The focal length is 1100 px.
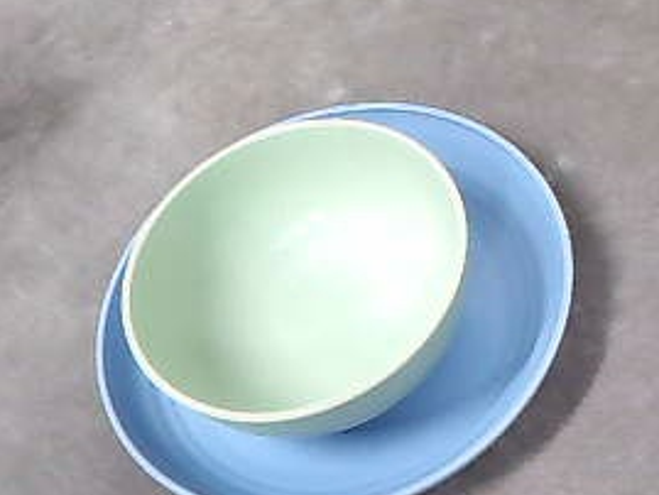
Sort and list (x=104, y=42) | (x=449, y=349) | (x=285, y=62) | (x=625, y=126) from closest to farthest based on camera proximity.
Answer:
(x=449, y=349), (x=625, y=126), (x=285, y=62), (x=104, y=42)

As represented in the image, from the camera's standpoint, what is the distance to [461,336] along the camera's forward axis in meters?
0.439

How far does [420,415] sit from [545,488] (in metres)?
0.057

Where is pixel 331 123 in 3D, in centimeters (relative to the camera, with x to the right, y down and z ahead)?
(0.1, -4.9, 45.1)

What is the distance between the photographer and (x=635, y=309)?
42.6cm

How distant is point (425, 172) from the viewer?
43.4cm

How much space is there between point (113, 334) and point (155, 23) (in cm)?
20.5

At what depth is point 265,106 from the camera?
1.816 ft

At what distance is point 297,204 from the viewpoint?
474 mm

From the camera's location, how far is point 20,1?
656 millimetres

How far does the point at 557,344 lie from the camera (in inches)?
15.87

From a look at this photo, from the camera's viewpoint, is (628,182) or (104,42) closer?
(628,182)

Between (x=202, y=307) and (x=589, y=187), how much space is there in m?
0.171

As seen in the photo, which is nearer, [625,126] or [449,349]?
[449,349]

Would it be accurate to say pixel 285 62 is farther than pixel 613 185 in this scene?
Yes

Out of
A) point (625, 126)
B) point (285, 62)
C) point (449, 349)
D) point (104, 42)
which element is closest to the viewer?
point (449, 349)

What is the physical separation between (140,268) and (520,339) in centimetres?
15.5

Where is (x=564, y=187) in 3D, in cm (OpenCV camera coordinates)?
(10.0, -2.6, 47.2)

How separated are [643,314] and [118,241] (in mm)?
247

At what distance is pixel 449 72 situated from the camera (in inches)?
20.87

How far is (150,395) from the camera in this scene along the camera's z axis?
1.529 feet

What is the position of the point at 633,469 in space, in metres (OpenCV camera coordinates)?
(0.110, 0.080, 0.389)

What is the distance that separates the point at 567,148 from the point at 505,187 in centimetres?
4.3
